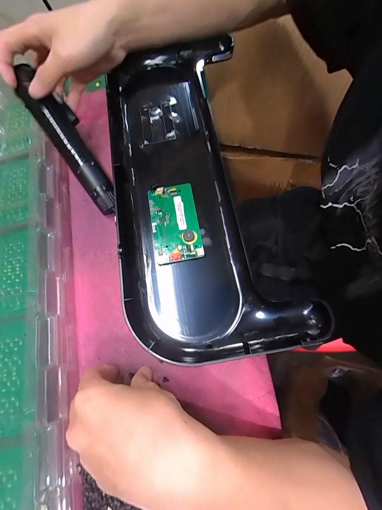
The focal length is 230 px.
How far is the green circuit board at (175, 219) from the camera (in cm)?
30.1
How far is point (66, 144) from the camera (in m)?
0.277
